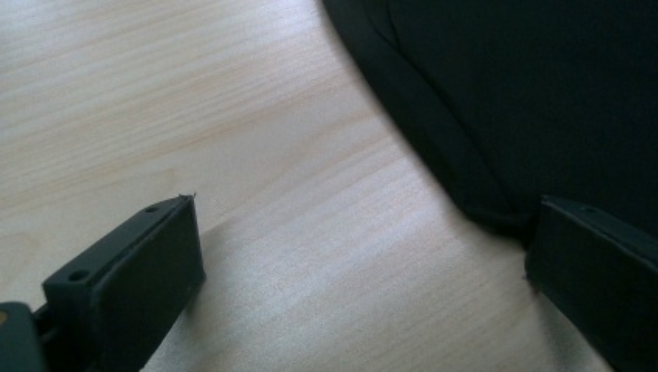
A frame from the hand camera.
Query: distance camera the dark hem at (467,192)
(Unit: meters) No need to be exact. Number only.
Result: 0.10
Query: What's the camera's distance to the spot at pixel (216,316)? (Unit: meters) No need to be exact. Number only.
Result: 0.11
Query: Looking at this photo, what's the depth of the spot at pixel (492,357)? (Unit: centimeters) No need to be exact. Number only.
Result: 10
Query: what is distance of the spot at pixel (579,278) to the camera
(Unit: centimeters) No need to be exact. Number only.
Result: 7
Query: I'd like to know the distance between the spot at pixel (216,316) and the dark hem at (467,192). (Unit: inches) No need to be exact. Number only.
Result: 3
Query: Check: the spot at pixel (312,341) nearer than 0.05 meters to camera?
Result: no
